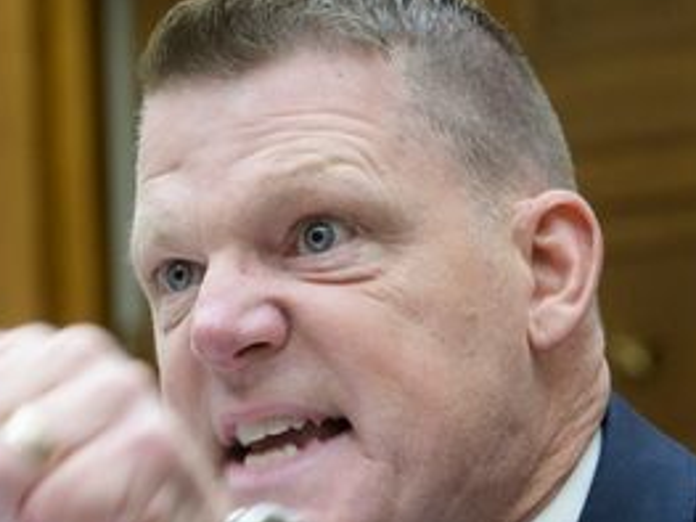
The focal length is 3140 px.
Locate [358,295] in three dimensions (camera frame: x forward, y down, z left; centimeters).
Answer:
(216, 2, -1)

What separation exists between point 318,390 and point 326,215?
122mm

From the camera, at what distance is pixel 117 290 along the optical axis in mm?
7250

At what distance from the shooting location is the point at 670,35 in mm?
6674

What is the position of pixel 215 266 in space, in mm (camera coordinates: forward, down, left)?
(2171, 4, 92)

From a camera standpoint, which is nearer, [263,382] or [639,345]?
[263,382]

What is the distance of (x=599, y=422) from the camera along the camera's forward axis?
2403mm

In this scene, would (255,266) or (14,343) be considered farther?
(255,266)

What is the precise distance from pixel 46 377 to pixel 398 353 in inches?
31.1

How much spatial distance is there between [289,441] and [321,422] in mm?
28

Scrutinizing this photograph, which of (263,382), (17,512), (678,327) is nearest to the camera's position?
(17,512)

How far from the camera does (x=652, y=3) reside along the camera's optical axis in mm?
6693

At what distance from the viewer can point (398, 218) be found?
2219 mm

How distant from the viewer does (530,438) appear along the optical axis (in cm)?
233

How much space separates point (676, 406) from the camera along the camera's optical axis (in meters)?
6.59

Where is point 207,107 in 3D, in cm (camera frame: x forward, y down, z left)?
(224, -11, 10)

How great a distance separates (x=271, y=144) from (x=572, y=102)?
15.1 ft

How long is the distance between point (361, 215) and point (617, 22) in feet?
15.1

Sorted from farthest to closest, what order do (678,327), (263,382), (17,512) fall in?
(678,327) > (263,382) > (17,512)

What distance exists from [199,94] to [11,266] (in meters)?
4.99

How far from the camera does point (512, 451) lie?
7.55ft

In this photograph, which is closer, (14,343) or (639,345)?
(14,343)

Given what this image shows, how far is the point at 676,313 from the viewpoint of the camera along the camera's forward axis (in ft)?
21.7
